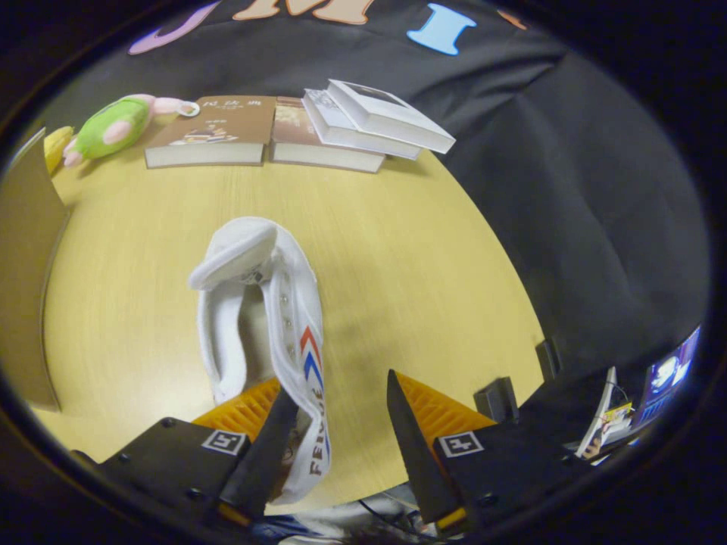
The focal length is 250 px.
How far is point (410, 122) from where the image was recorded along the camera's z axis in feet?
0.977

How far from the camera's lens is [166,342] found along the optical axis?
15.3 centimetres

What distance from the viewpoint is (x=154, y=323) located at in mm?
155

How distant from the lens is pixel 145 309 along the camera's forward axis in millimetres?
156

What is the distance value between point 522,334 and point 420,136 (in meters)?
0.393

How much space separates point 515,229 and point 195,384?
95.8 centimetres

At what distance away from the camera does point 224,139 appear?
0.242 metres

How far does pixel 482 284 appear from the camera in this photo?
1.117ft

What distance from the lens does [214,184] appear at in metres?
0.250

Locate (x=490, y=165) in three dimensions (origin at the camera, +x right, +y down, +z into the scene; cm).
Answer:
(48.2, -46.8, 77.0)

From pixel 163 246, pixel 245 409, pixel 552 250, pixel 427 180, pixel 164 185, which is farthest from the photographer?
pixel 552 250

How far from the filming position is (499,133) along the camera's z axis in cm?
68.2

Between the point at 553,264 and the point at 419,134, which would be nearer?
the point at 419,134

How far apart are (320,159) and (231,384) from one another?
340 millimetres

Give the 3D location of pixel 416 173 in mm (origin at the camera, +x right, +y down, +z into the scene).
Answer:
(101, -216, 432)

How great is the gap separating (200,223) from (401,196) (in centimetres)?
28.8

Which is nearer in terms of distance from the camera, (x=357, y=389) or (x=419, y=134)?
(x=357, y=389)

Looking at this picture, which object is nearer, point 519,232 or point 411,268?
point 411,268

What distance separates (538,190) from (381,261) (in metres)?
0.745

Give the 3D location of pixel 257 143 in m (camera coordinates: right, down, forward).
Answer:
(-0.134, -0.195, 0.261)

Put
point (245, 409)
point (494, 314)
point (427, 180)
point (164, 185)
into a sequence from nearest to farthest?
point (245, 409), point (164, 185), point (494, 314), point (427, 180)

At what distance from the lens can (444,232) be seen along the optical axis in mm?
367

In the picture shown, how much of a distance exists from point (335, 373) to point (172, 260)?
7.88 inches
